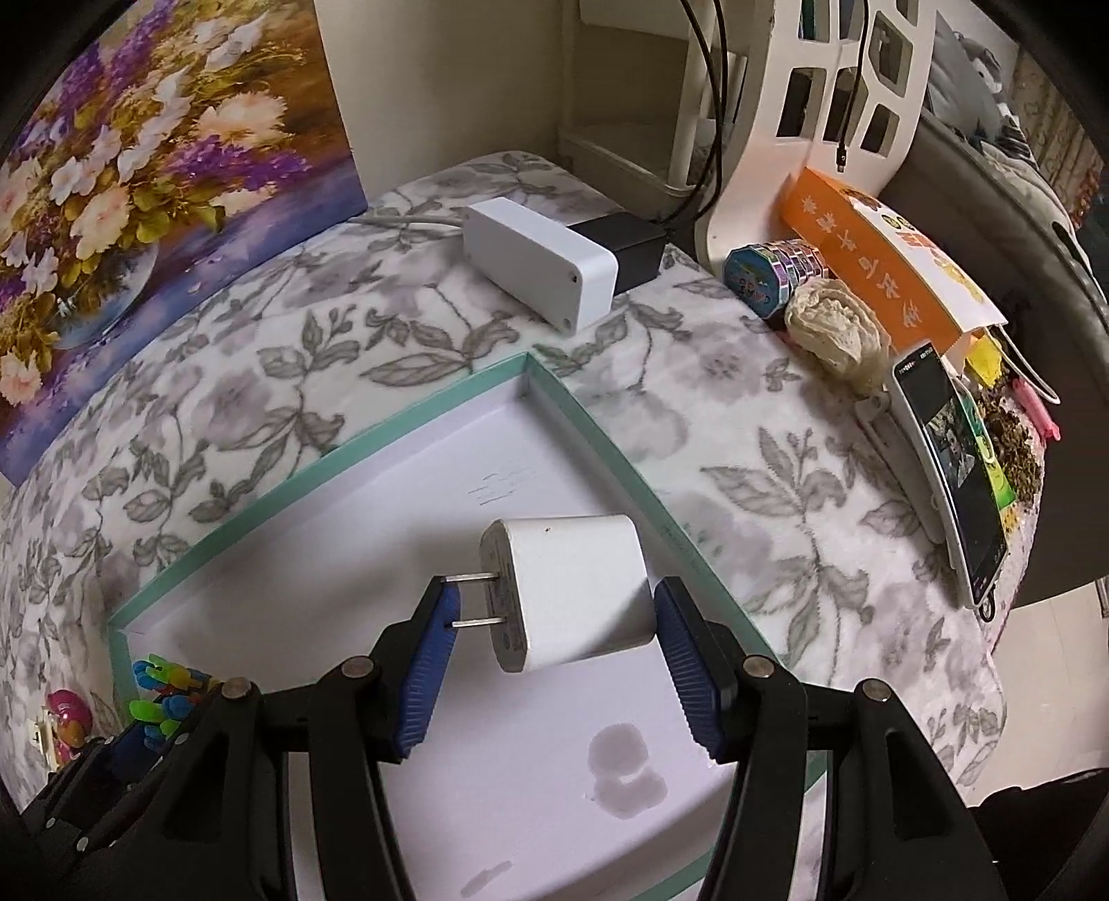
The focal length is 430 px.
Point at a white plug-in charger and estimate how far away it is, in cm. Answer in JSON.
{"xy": [576, 597], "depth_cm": 10.7}
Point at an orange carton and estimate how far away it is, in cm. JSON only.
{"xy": [888, 269], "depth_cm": 21.4}
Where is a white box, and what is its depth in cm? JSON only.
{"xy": [541, 259], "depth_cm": 21.4}
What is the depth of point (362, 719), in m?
0.061
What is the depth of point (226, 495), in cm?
19.4
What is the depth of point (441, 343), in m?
0.239
